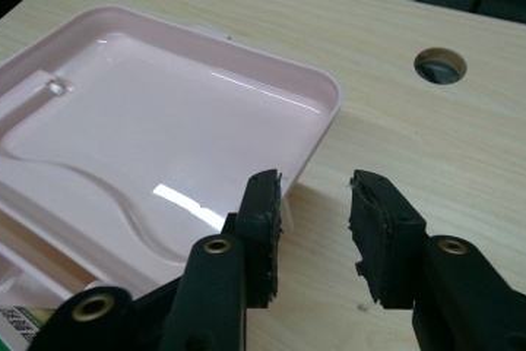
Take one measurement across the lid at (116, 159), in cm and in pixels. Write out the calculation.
Actual size ≈ 16.0 cm
Edges: (56, 245), (204, 35)
Apparent size = √((204 - 56)² + (245 - 35)²) = 257 px
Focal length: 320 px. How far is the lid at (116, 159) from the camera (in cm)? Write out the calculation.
Distance = focal length · actual size / apparent size = 320 · 16.0 / 257 = 19.9 cm
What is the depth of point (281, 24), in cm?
36.5
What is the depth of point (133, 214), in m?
0.183
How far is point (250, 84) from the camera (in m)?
0.223
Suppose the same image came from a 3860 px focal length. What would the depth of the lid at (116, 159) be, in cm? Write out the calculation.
Distance = focal length · actual size / apparent size = 3860 · 16.0 / 257 = 240.3 cm
